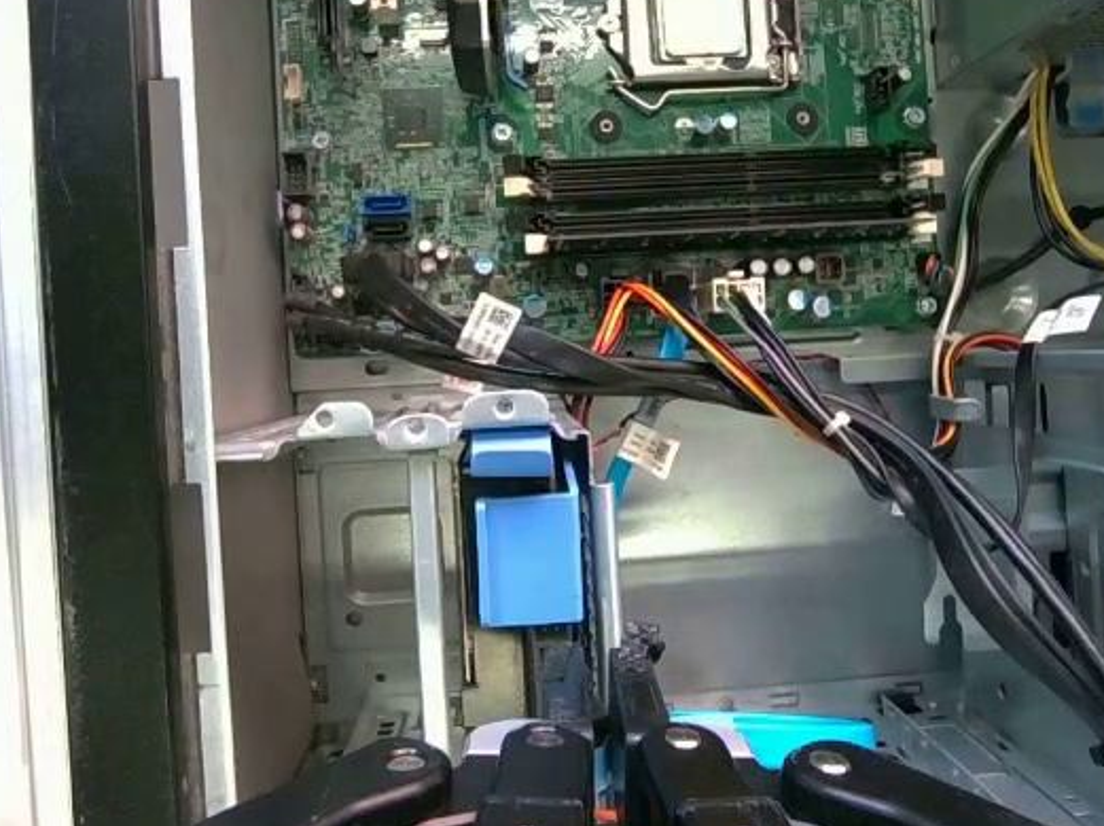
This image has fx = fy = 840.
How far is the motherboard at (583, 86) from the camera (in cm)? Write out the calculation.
True size: about 24.4 cm
Opposite edges: (280, 86), (927, 86)
Size in the image = 927 - 280 = 647 px
Depth = focal length * true size / size in the image = 840 * 24.4 / 647 = 31.7 cm
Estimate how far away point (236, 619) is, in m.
0.23
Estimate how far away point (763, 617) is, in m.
0.33
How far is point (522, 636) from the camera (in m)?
0.17
